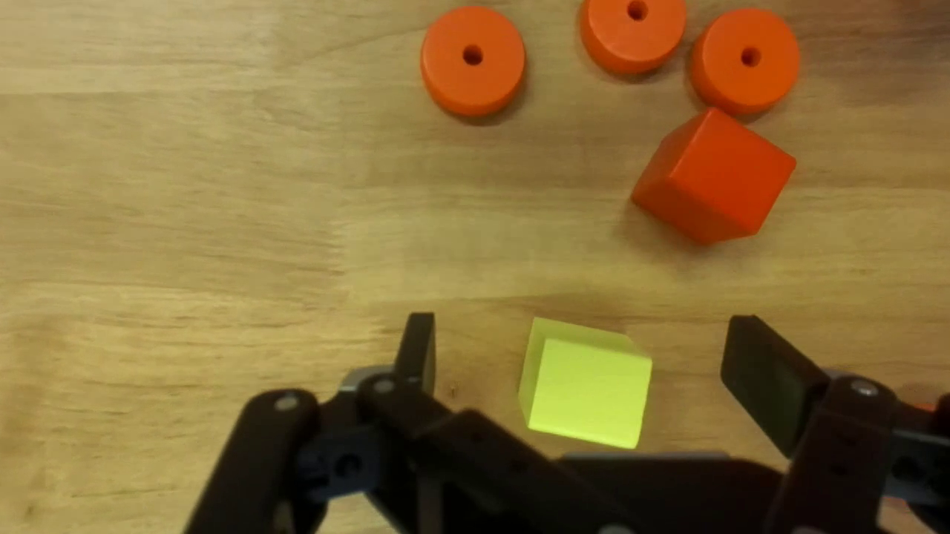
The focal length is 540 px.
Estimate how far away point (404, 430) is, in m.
0.10
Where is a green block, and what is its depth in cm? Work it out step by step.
Pixel: (585, 375)
Edge pixels: (574, 438), (595, 329)
Size in pixels = √((595 − 574)² + (438 − 329)²) = 111 px
Real size ≈ 3.6 cm
Distance from the camera = focal length × real size / size in pixels = 540 × 3.6 / 111 = 17.5 cm
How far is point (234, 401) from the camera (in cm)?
18.3
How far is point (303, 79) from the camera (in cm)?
19.0
